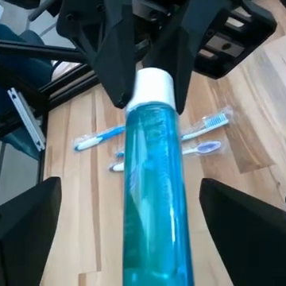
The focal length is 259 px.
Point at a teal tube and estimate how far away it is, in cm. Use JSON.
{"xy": [152, 191], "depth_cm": 8.6}
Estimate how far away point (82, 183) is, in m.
0.475
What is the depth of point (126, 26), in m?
0.121
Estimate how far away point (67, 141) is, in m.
0.551
